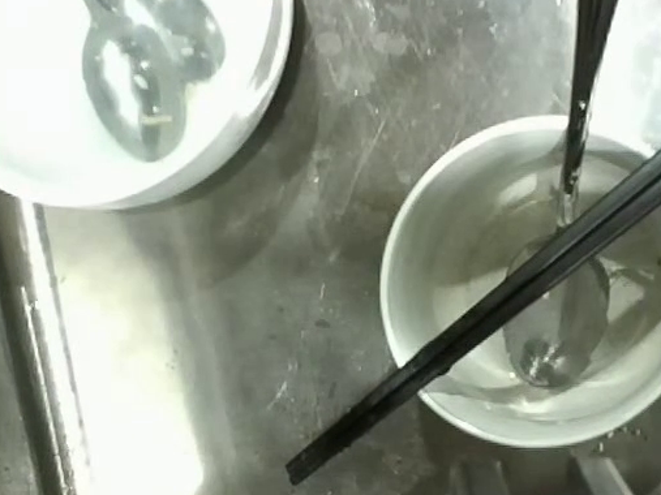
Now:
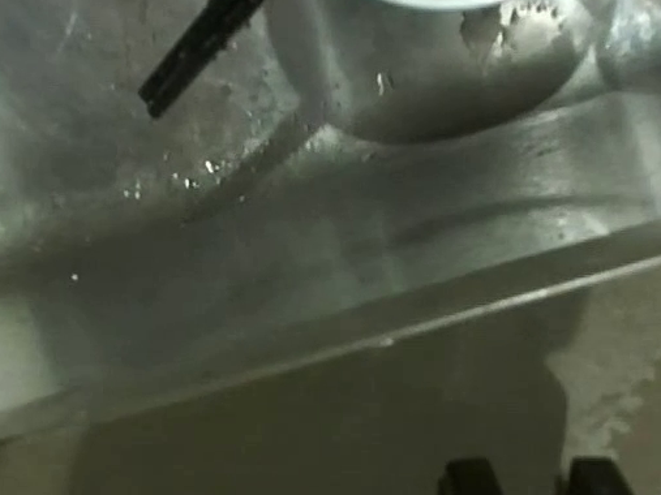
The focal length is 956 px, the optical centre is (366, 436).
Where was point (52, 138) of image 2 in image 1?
[251, 465]
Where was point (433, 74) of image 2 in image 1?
[540, 468]
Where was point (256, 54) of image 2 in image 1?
[407, 430]
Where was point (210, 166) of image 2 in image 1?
out of view
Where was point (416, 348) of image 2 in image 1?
out of view
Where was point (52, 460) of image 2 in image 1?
out of view
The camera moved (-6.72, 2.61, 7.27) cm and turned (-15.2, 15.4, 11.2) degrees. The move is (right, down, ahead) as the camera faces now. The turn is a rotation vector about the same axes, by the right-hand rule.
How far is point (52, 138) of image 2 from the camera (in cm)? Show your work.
In image 1: (251, 465)
Lens distortion: small
Corrected for the turn = (251, 465) rotated by (15.2, -15.4, -11.2) degrees = (-49, 251)
Disparity in y = 251 − 138 = 113 px
Pixels from centre = 251 − 436 = -185 px
Depth = (focal length × move down − pixels from centre × move ahead) ÷ disparity = (956 × 2.61 − (-185) × 7.27) ÷ 113 = (2495.16 − (-1344.95)) ÷ 113 = 3840.11 ÷ 113 = 34.0 cm
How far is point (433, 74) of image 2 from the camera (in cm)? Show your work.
In image 1: (540, 468)
Lens distortion: small
Corrected for the turn = (540, 468) rotated by (15.2, -15.4, -11.2) degrees = (260, 202)
Disparity in x = 260 − 433 = -173 px
Pixels from centre = 260 − 366 = -106 px
Depth = (focal length × move right − pixels from centre × move ahead) ÷ disparity = (956 × (-6.72) − (-106) × 7.27) ÷ (-173) = (-6424.32 − (-770.62)) ÷ (-173) = -5653.7 ÷ (-173) = 32.7 cm
